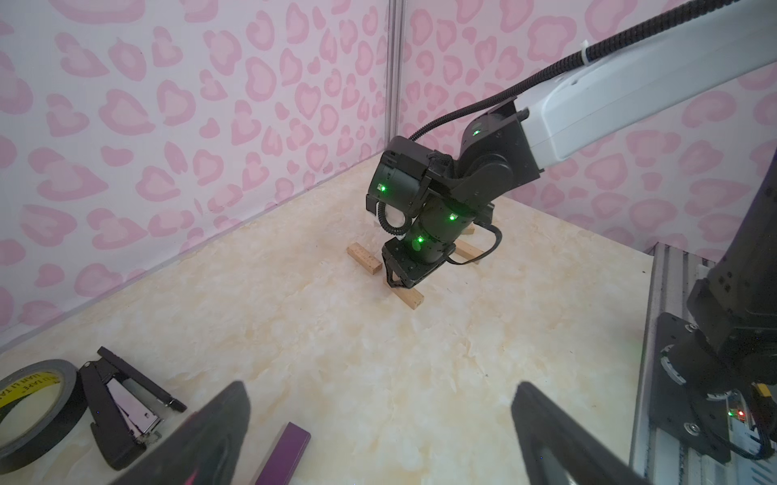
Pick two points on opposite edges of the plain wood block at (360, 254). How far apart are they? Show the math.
Real size ~ 8.0 cm
Opposite edges: (349, 245), (379, 271)
Apparent size = sqrt((379 - 349)**2 + (271 - 245)**2) = 40 px
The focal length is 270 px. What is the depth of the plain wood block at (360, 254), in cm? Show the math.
Depth = focal length * real size / apparent size = 270 * 8.0 / 40 = 54.0 cm
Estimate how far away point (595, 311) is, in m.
0.459
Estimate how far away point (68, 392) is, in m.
0.323
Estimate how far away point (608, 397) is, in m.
0.363
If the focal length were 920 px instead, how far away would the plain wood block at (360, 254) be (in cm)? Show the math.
Depth = focal length * real size / apparent size = 920 * 8.0 / 40 = 184.0 cm
